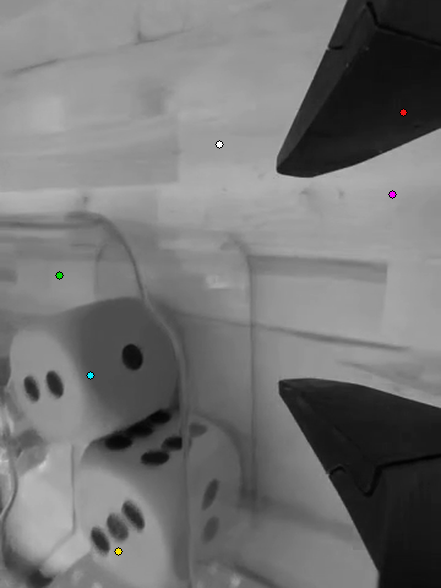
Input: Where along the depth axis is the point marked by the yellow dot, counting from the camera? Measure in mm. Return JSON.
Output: {"answer_mm": 228}
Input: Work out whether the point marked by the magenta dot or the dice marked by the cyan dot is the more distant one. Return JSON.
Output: {"answer": "dice marked by the cyan dot"}
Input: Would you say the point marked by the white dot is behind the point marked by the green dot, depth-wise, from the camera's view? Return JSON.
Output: {"answer": false}
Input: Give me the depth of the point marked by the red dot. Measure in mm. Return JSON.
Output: {"answer_mm": 78}
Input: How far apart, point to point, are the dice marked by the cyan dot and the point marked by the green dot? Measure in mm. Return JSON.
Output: {"answer_mm": 157}
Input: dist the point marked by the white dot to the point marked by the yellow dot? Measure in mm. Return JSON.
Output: {"answer_mm": 251}
